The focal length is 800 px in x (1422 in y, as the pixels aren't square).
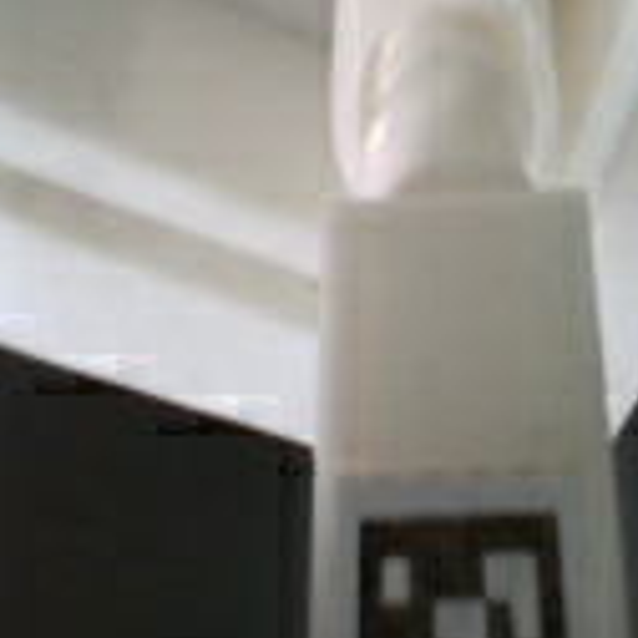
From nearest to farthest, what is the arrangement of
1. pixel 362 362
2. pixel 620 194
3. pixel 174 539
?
pixel 362 362 < pixel 620 194 < pixel 174 539

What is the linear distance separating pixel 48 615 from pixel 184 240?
15.1 centimetres

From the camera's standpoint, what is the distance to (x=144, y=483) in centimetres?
22.2

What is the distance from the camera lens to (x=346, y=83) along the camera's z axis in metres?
0.097

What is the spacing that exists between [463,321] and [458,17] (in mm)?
24

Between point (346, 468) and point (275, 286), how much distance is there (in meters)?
0.063

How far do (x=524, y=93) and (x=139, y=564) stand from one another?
0.176m

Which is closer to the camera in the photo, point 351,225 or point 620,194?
point 351,225

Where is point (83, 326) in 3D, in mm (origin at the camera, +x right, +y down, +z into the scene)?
(-41, 1, 145)

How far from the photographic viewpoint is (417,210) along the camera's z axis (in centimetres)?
8.3

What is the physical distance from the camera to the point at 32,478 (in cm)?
22.5

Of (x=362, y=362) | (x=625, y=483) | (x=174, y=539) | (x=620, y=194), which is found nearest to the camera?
(x=362, y=362)

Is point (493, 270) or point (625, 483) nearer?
point (493, 270)

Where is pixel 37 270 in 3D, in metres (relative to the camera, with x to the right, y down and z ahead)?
(-0.046, -0.005, 0.139)

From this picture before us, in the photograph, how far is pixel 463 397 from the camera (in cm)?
7.7

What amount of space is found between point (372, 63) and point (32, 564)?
7.27 inches

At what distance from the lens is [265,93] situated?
139 millimetres

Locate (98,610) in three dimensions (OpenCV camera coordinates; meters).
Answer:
(-0.067, 0.050, 0.256)

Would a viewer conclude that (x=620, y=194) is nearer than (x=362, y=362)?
No

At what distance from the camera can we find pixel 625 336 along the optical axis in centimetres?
13.7

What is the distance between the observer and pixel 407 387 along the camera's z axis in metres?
0.078

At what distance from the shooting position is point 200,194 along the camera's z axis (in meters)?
0.130

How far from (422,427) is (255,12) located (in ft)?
0.265
